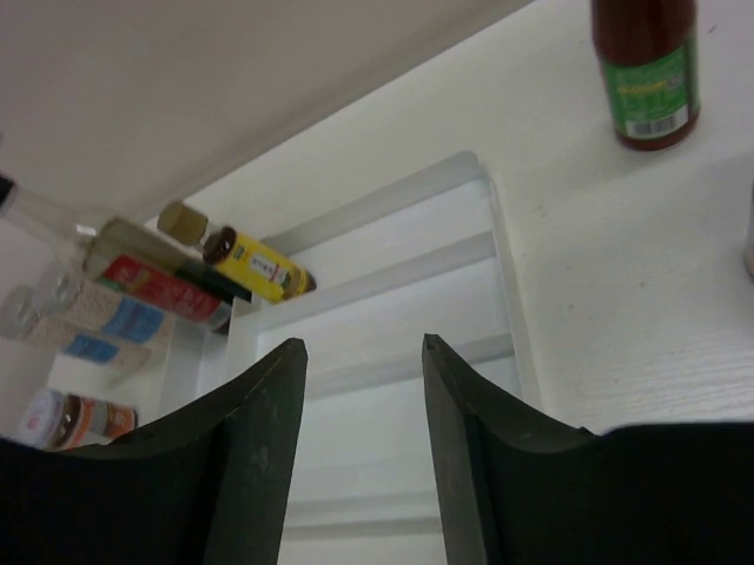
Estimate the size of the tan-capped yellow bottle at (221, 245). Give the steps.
Actual span: about 13.7 cm
Opposite edges: (162, 210), (302, 294)
Span in pixels = sqrt((302 - 162)^2 + (294 - 210)^2) = 163 px
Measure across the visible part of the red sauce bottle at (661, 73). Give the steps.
Actual span: about 5.3 cm
Opposite edges: (604, 75), (697, 73)
Span in pixels = sqrt((697 - 604)^2 + (75 - 73)^2) = 93 px
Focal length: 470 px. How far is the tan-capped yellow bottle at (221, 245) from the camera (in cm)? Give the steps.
Depth = focal length * actual span / span in pixels = 470 * 13.7 / 163 = 39.5 cm
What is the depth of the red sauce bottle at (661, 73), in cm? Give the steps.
Depth = focal length * actual span / span in pixels = 470 * 5.3 / 93 = 26.8 cm
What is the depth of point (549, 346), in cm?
30.8
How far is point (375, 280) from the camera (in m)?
0.391
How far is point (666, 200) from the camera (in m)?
0.305
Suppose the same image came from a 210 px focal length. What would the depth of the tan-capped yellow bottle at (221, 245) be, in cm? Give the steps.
Depth = focal length * actual span / span in pixels = 210 * 13.7 / 163 = 17.7 cm
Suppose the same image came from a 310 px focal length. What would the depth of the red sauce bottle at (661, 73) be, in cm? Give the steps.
Depth = focal length * actual span / span in pixels = 310 * 5.3 / 93 = 17.7 cm
